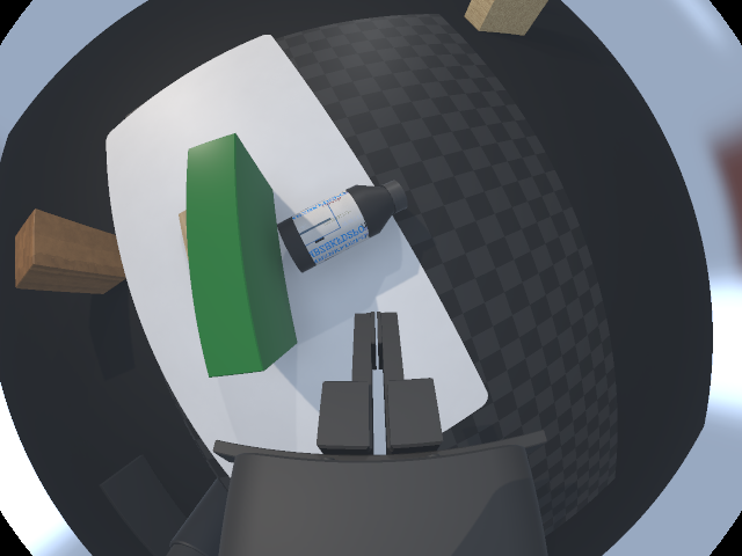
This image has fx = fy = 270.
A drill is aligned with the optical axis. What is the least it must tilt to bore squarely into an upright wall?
84 degrees.
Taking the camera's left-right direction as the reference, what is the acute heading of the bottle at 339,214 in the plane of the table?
28 degrees.
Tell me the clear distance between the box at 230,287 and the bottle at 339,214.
0.3 inches.
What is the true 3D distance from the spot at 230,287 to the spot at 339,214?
4.3 inches.
